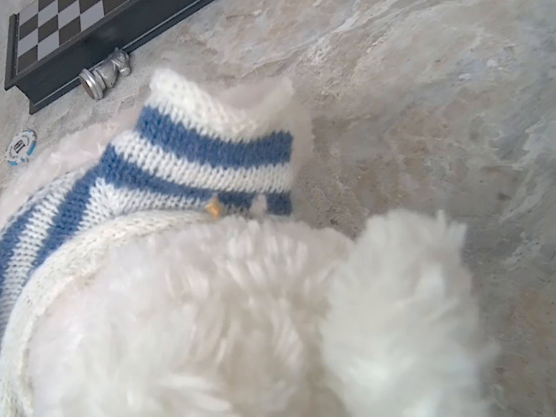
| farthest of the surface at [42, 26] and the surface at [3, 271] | the surface at [42, 26] |
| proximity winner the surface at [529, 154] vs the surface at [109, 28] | the surface at [529, 154] |
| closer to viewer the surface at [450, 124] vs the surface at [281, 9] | the surface at [450, 124] |
